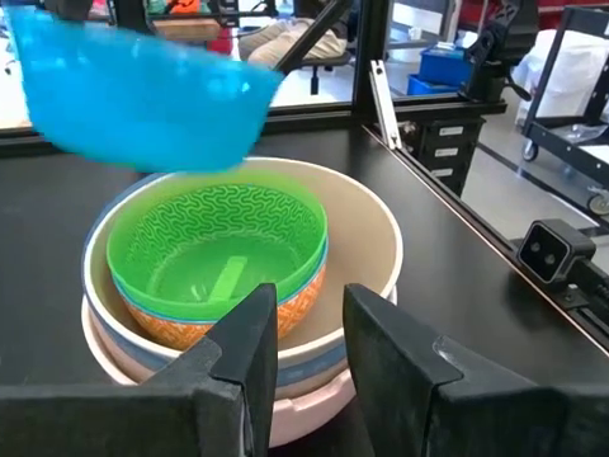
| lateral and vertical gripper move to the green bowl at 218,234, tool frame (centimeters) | left by 4.6 and down by 4.0 |
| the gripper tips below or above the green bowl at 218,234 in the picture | below |
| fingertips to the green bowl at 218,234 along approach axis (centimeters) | 16.1 |
